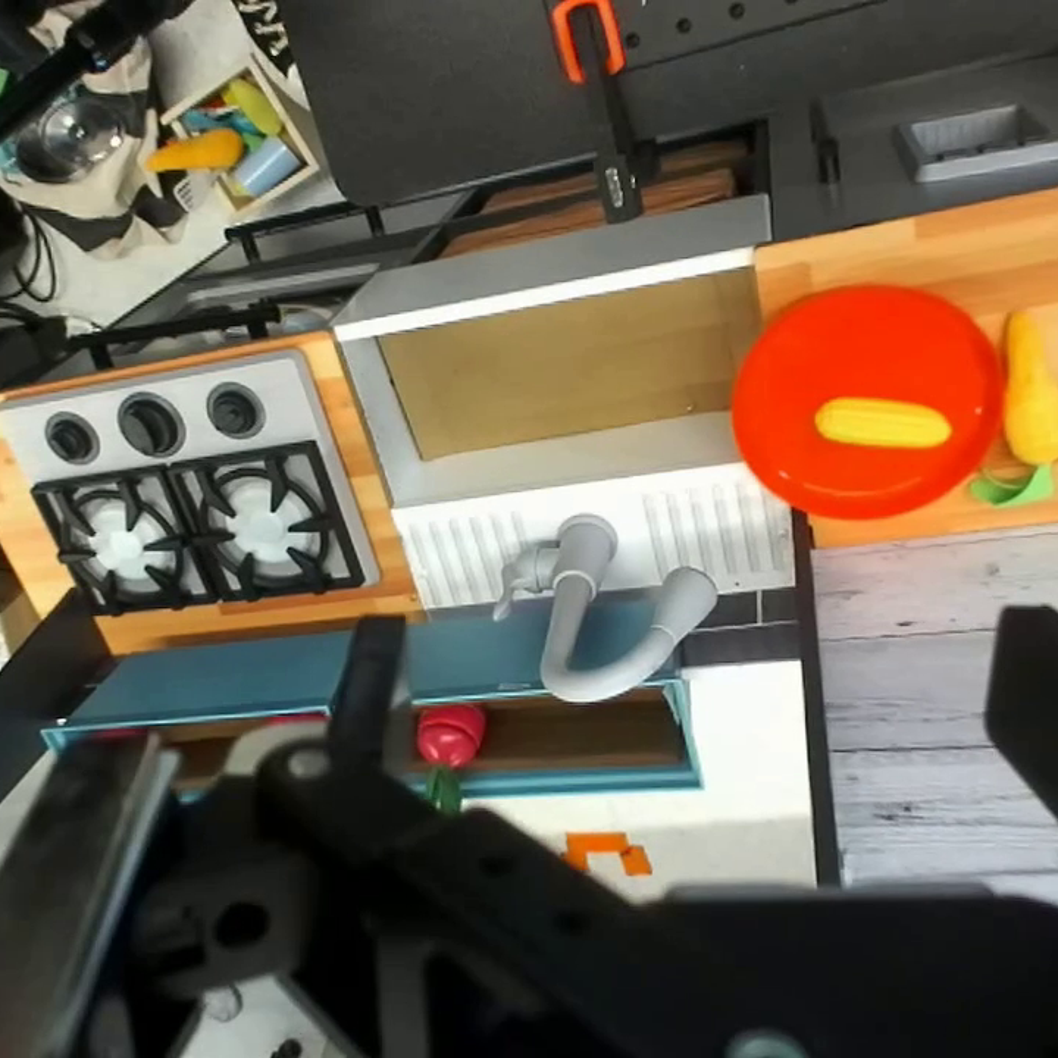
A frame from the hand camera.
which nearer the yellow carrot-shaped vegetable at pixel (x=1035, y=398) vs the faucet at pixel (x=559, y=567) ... yellow carrot-shaped vegetable
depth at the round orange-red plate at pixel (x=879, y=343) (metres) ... 0.761
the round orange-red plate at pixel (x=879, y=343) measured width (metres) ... 0.185
